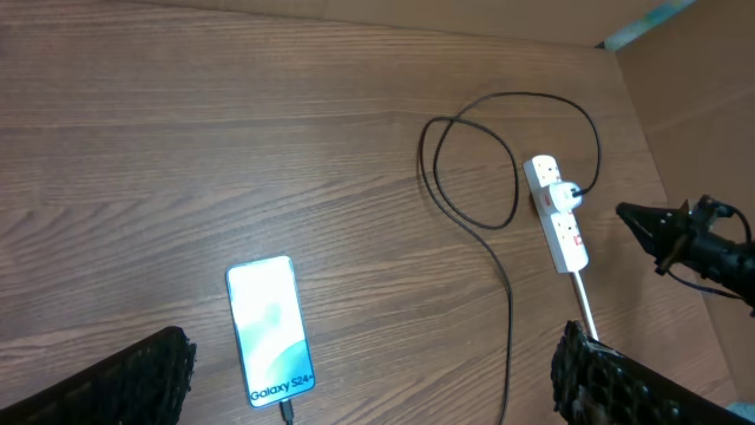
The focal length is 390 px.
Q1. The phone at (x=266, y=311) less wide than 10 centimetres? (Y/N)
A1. Y

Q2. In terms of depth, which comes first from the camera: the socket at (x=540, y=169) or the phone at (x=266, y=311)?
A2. That's the phone.

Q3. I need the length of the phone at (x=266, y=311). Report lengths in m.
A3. I'd say 0.159 metres.

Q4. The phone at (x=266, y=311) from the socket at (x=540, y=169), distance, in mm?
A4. My estimate is 508 millimetres.

